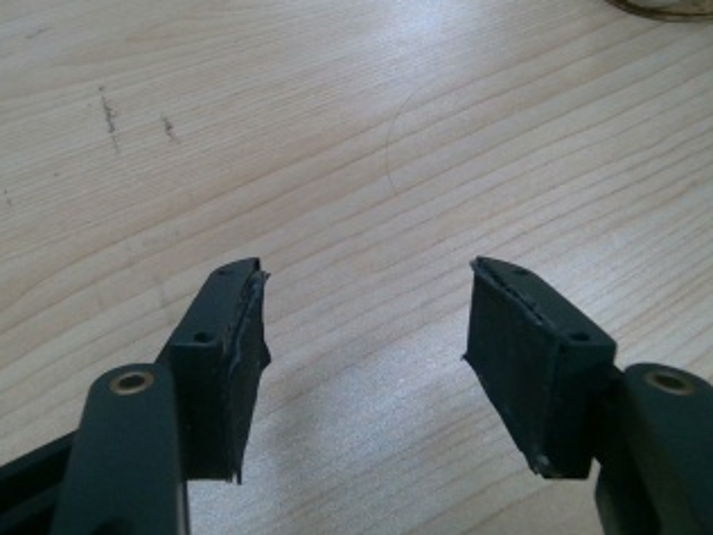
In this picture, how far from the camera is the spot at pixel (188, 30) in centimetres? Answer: Around 21.1 cm.
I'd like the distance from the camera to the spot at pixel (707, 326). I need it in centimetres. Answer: Roughly 14.1 cm.
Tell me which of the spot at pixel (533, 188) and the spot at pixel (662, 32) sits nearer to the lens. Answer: Looks like the spot at pixel (533, 188).
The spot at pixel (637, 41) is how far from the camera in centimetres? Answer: Its depth is about 19.8 cm.
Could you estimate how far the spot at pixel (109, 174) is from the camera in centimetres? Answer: Approximately 17.2 cm.
